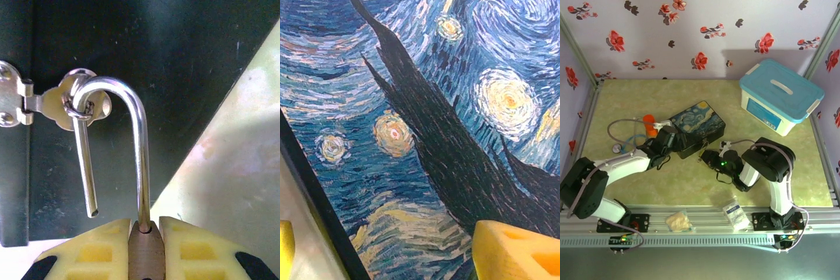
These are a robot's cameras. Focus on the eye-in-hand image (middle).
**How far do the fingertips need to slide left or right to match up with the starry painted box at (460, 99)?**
right: 0.030 metres

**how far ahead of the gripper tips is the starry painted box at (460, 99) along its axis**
0.037 metres

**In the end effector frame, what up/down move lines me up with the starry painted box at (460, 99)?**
up: 0.027 metres

